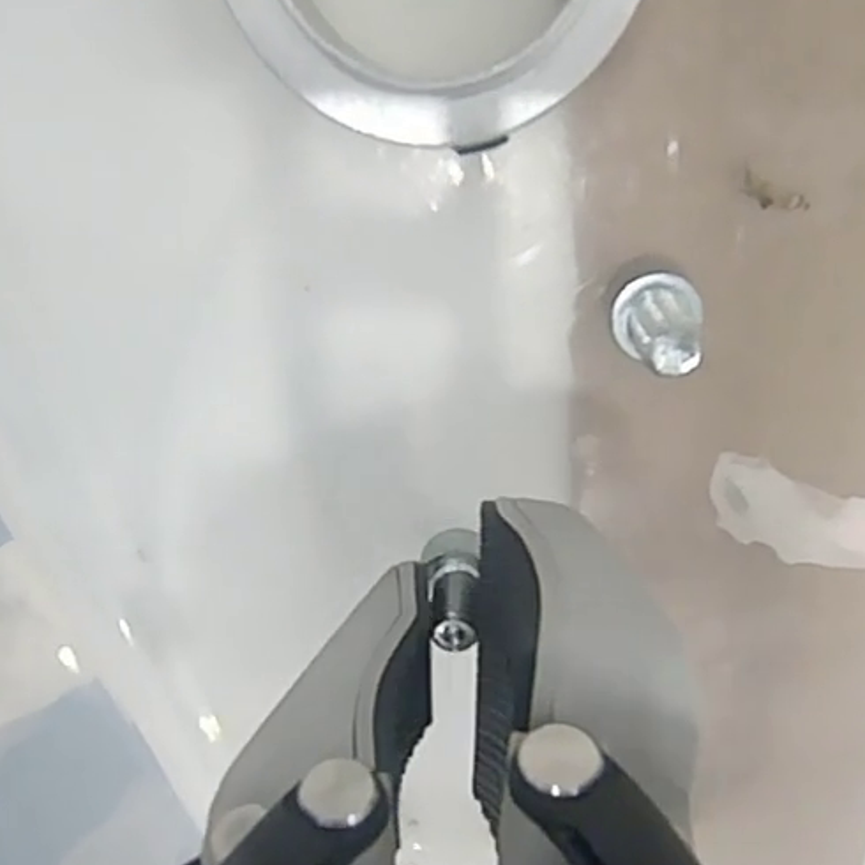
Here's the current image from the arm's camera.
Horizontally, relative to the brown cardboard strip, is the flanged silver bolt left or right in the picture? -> Left.
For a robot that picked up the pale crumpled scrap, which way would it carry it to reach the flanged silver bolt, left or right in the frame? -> Left.
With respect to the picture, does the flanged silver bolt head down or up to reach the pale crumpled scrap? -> Down.
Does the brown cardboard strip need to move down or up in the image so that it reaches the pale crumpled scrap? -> Down.
